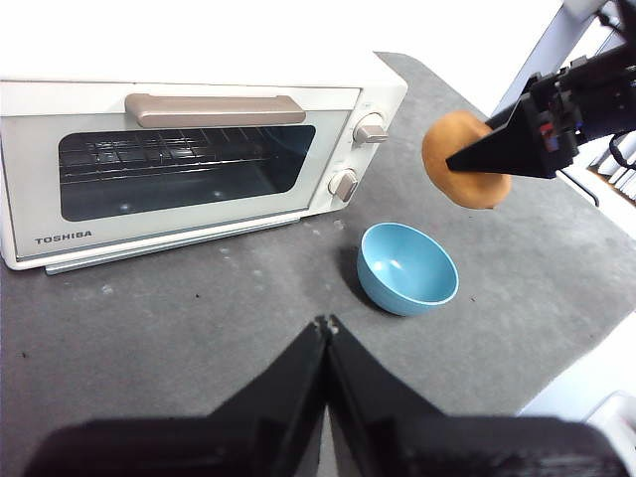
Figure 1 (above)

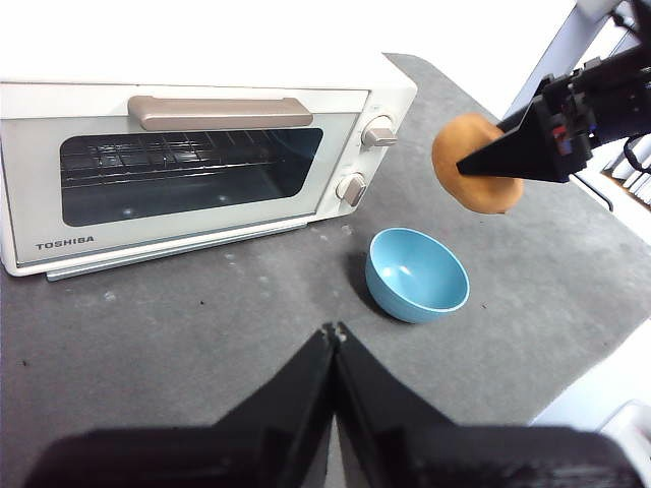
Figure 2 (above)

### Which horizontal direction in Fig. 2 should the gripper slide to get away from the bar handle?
Right

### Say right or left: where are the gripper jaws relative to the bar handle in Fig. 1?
Right

